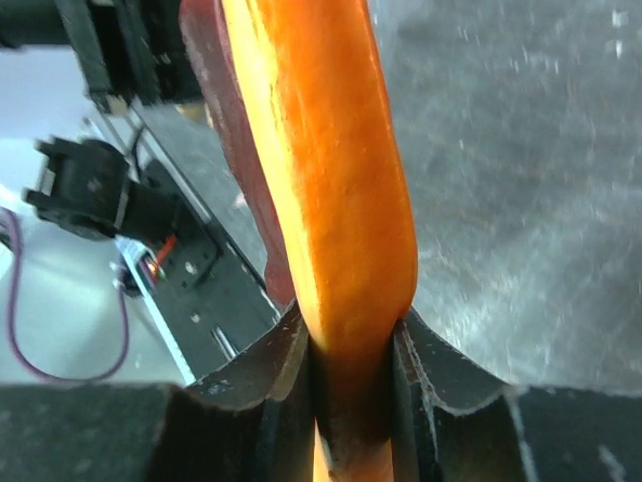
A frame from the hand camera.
How far into the scene is point (363,379), counting from the camera? [inches] No need to be exact. Answer: Close to 4 inches.
Please estimate how far point (261,391) lies from point (79,89). [inches] No need to be exact. Answer: Straight line: 31 inches.
Range to point (261,391)? [inches] No need to be exact. Answer: Roughly 3 inches from the viewpoint.
Determine whether point (109,125) or point (297,273) is closer to the camera. Answer: I'd say point (297,273).
Quick one: point (79,89) nearer the lens than point (356,318)? Write 1 for yes and 0 for no. Answer: 0
What's the z-distance of point (210,221) from the camera? [inches] No need to be exact. Answer: Around 21 inches.
how far away is point (210,221) from point (297,273)
[inches] No need to be exact. Answer: It comes to 17 inches.
